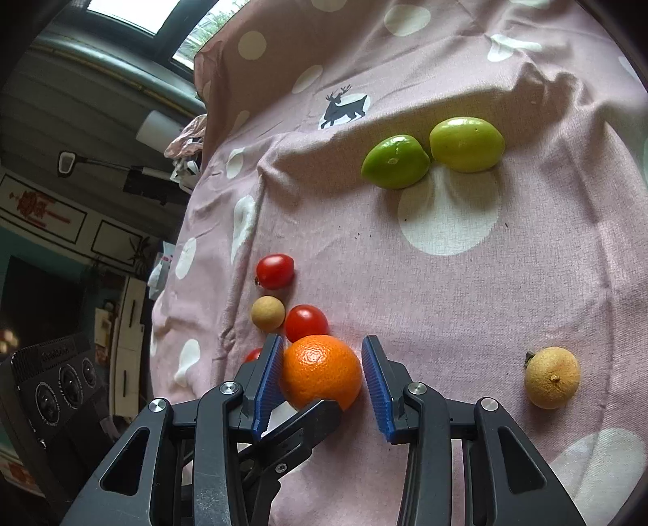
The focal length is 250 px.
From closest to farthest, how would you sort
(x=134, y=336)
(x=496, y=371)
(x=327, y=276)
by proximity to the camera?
1. (x=496, y=371)
2. (x=327, y=276)
3. (x=134, y=336)

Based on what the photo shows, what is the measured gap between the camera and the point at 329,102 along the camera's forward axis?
249mm

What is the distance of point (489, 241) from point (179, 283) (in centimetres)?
40.3

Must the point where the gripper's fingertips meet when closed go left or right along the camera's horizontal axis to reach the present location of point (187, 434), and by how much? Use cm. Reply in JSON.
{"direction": "left", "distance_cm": 4.7}

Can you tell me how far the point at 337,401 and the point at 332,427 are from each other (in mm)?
13

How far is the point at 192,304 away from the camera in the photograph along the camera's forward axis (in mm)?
302

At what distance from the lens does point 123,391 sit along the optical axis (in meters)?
1.332

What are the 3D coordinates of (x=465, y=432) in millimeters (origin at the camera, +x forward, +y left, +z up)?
(63, -49, -53)

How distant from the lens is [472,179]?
0.125 metres

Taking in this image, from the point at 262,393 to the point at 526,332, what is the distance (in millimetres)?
117

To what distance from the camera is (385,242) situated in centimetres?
15.5

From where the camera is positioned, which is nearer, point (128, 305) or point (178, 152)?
point (178, 152)

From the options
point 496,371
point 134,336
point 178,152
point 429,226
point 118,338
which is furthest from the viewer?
point 134,336

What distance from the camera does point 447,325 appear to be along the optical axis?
0.114 m

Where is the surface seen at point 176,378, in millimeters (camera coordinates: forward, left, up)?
(268, 193, -131)

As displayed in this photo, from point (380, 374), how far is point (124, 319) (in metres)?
2.169

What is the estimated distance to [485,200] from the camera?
117mm

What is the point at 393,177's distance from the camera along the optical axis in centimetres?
14.4

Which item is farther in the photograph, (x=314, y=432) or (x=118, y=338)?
(x=118, y=338)

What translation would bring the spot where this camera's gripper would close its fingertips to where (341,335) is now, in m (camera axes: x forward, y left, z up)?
(0.024, -0.010, 0.001)

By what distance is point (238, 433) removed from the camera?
0.065m

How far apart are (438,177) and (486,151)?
4.1 centimetres

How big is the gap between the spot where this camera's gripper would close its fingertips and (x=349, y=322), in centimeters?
3.0

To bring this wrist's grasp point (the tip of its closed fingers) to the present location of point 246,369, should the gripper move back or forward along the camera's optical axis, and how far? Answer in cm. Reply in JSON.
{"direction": "back", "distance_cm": 3.7}

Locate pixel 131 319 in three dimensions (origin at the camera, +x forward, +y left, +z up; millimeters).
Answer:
(1563, 1548, -338)

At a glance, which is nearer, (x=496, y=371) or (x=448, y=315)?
(x=496, y=371)

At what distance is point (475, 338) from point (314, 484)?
0.134 m
